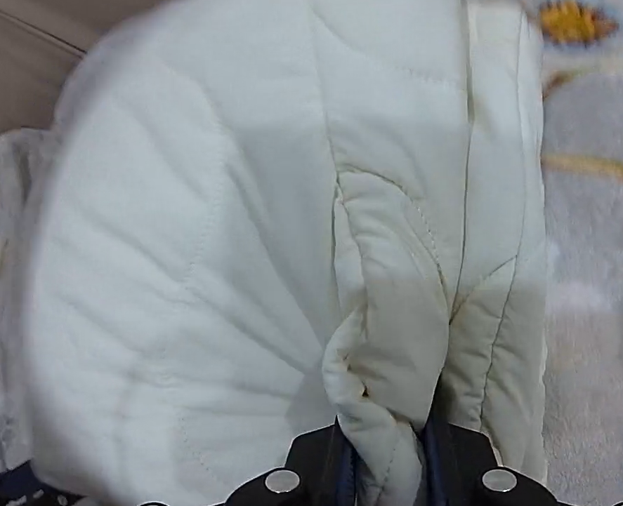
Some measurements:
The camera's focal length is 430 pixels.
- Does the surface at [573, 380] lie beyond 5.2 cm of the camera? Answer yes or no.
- Yes.
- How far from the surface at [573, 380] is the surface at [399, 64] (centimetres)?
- 12.1 cm.
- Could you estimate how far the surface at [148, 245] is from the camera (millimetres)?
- 166 mm.
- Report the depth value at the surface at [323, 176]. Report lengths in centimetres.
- 13.4 cm.
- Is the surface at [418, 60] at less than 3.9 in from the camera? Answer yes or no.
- No.
